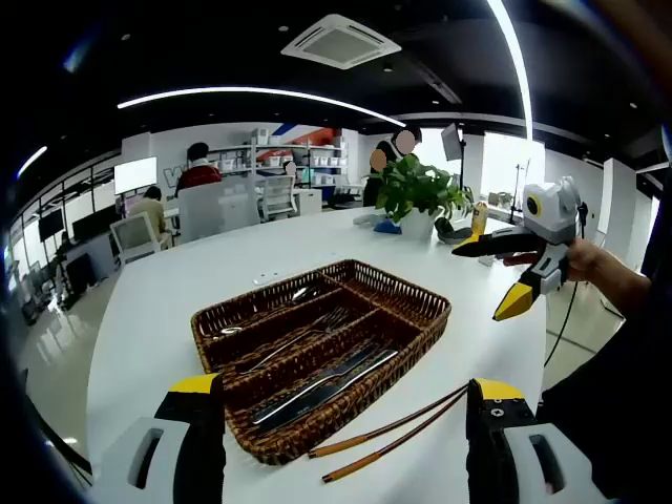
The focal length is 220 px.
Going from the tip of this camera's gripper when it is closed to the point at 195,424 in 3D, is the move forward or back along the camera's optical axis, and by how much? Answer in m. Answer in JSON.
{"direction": "back", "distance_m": 0.072}

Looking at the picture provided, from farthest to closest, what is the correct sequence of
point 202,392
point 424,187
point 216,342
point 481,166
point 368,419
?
point 481,166
point 424,187
point 216,342
point 368,419
point 202,392

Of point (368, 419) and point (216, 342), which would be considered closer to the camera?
point (368, 419)

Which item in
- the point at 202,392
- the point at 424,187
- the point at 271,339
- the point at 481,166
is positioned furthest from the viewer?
the point at 481,166

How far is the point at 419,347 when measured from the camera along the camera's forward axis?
0.879 feet

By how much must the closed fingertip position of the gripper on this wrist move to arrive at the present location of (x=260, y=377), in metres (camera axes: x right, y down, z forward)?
(-0.095, 0.072, 0.091)

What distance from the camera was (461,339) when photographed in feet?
1.029

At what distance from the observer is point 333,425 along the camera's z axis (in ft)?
0.597

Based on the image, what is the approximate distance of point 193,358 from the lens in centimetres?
26.4

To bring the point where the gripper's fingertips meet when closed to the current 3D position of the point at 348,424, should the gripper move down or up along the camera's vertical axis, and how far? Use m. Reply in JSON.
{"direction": "down", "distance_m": 0.117}

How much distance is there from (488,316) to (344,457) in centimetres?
36.0

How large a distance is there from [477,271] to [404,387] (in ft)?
1.490

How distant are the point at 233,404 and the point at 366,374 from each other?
0.168 metres

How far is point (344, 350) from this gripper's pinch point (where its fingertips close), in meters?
0.185

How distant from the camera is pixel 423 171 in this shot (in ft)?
2.309

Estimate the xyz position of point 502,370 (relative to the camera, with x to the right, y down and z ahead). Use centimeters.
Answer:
(22.8, 14.9, 24.3)

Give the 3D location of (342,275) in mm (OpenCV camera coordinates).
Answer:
(-10, 14, 486)

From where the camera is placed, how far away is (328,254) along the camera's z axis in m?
0.659

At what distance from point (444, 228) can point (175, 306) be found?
90.2 centimetres

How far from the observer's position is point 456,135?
1.598m

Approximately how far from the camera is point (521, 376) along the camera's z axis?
224mm

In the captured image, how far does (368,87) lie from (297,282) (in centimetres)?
435.7

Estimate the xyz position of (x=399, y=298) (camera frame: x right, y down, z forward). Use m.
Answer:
(0.099, 0.056, 0.413)

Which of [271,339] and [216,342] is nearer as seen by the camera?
[216,342]

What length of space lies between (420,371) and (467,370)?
0.071 metres

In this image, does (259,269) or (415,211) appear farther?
(415,211)

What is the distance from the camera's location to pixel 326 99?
3.363 metres
